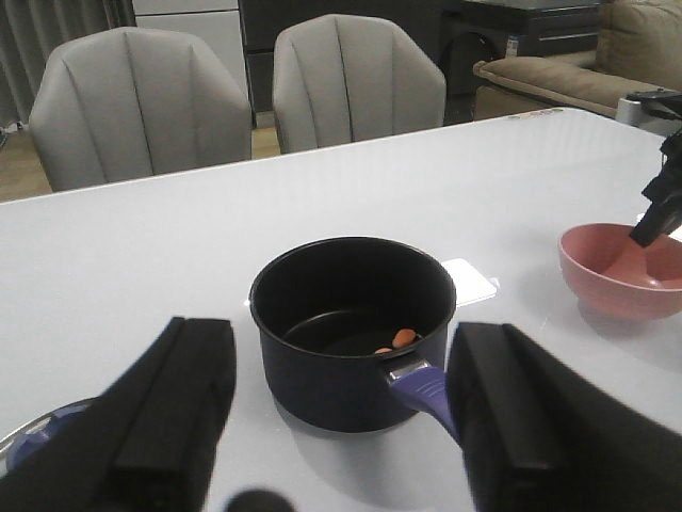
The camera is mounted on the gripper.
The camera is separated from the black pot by 20.7 inches.
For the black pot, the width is 5.4 inches.
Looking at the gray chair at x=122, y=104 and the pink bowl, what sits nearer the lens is the pink bowl.
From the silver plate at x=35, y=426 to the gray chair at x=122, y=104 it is 34.9 inches.
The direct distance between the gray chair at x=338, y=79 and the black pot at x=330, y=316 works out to 36.4 inches.
